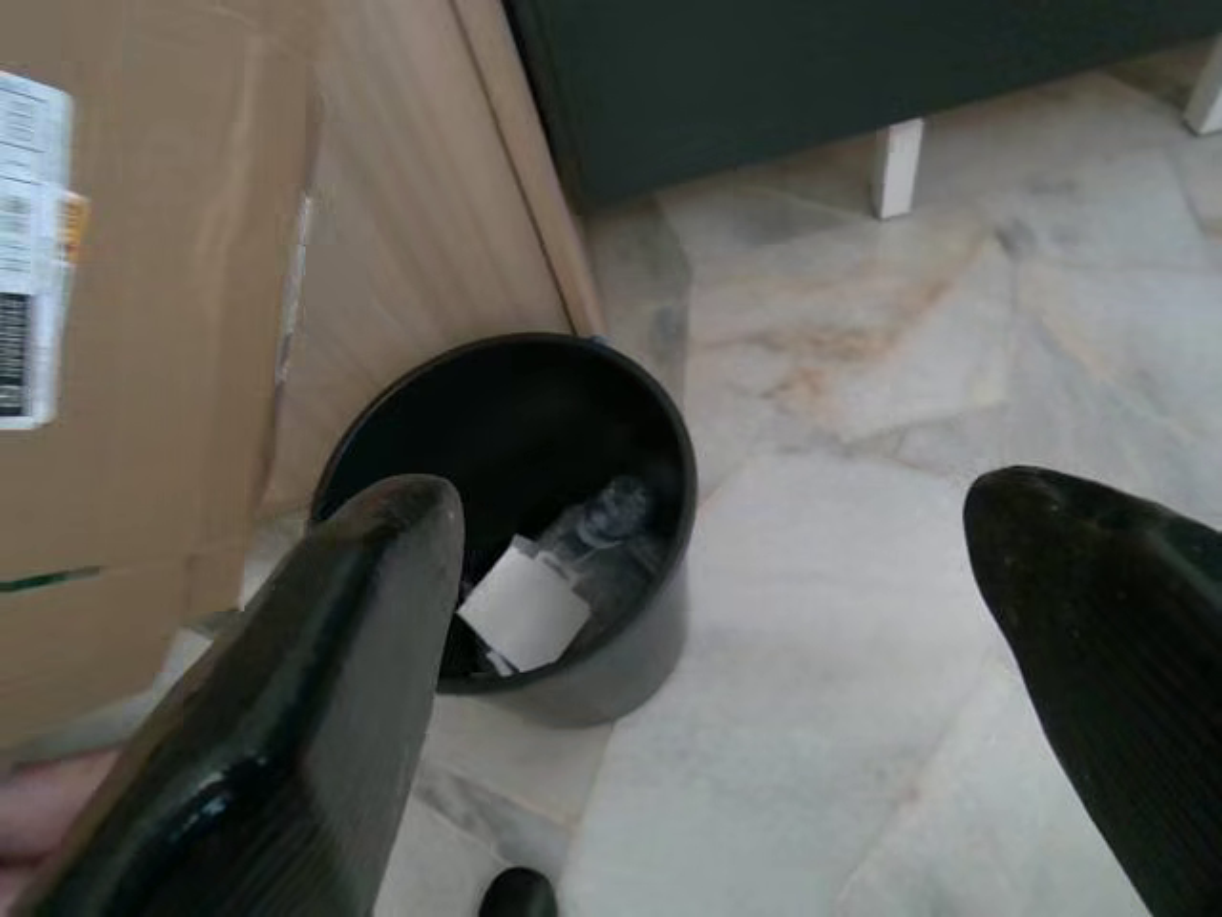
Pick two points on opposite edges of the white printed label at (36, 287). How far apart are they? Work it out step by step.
Real size ≈ 9.6 cm
Opposite edges: (36, 85), (36, 426)
Size in the image = 426 - 85 = 341 px
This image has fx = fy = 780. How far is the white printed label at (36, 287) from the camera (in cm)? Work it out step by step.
Distance = focal length × real size / size in the image = 780 × 9.6 / 341 = 22.0 cm
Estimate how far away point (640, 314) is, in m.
0.948
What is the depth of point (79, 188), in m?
0.226
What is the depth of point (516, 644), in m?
0.692
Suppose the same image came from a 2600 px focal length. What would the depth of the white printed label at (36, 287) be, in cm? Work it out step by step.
Distance = focal length × real size / size in the image = 2600 × 9.6 / 341 = 73.2 cm
